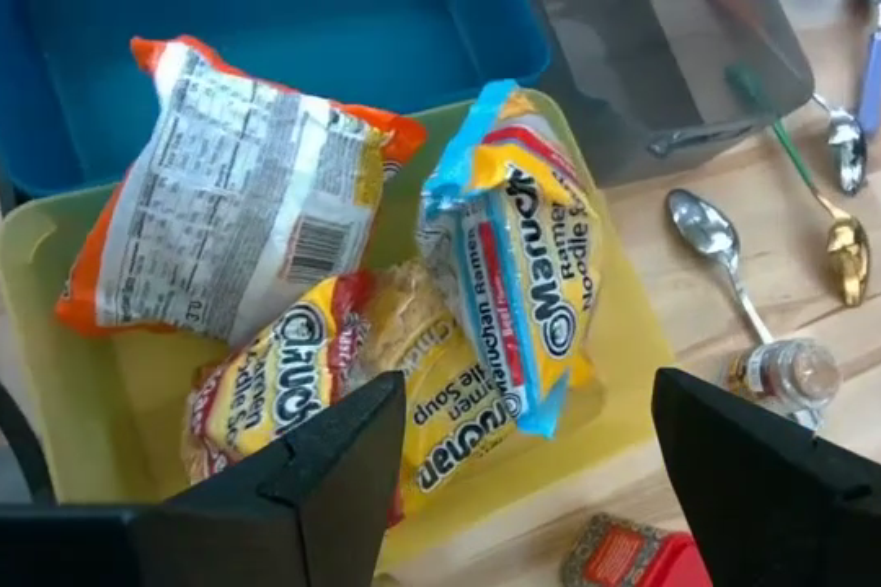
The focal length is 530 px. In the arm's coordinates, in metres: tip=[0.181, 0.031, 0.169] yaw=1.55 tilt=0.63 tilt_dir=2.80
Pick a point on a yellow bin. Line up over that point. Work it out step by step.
Yellow bin: pixel (38, 310)
Spot straight below the gripper: (437, 413)
Offset right in the picture: about -0.160 m
Offset up in the picture: about 0.038 m
Picture right, in the arm's axes = (cos(yaw), sin(yaw)) = (cos(1.55), sin(1.55)) = (0.021, 1.000)
Picture up, in the arm's axes = (-sin(yaw), cos(yaw)) = (-1.000, 0.021)
Move = offset right * picture right + offset up * picture up = -0.160 * (0.021, 1.000) + 0.038 * (-1.000, 0.021) = (-0.041, -0.159) m
Goal = tip + move = (0.181, 0.031) + (-0.041, -0.159) = (0.140, -0.128) m
Distance to move = sqrt((-0.041)^2 + (-0.159)^2) = 0.164 m
Already lined up (within 0.02 m)? 0.164 >= 0.02, so no
